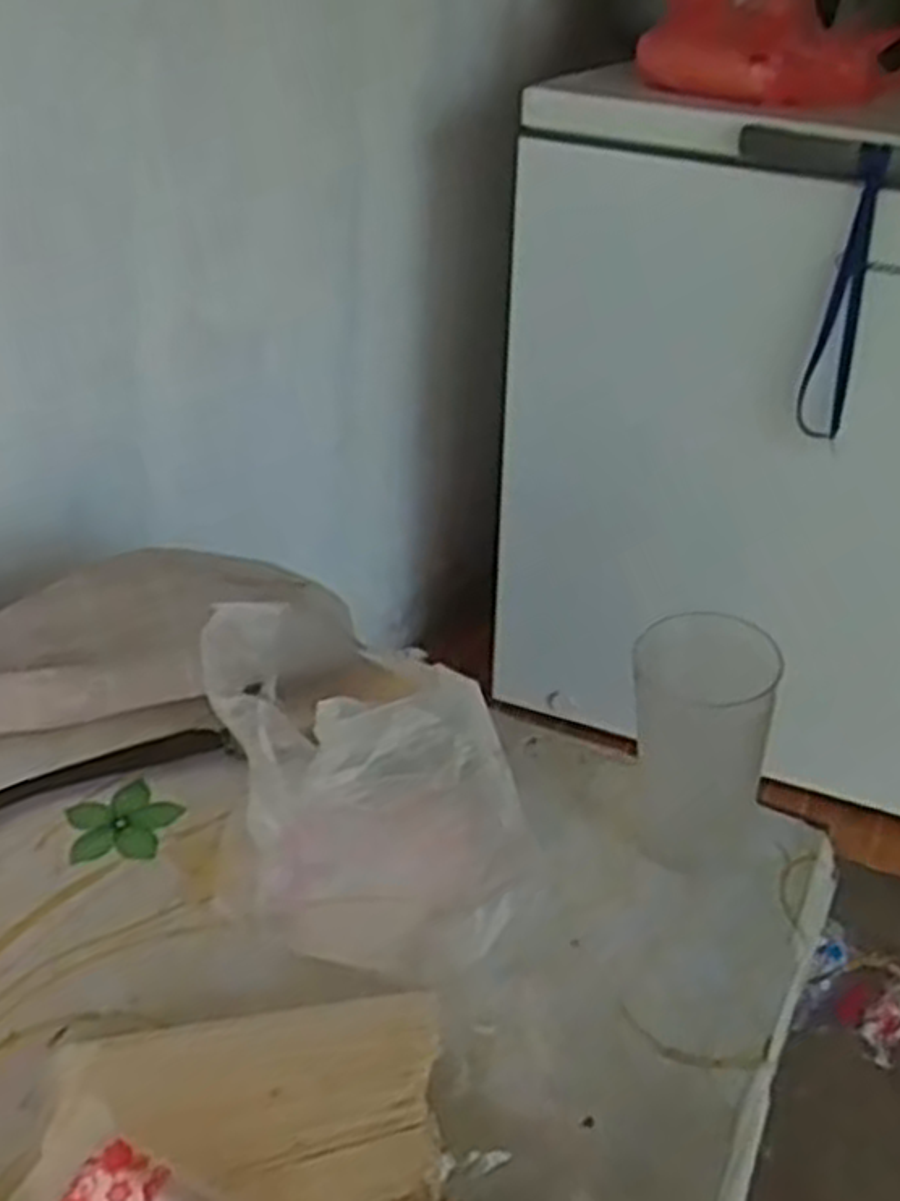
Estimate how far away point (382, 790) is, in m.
0.531
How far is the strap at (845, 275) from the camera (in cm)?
115.1
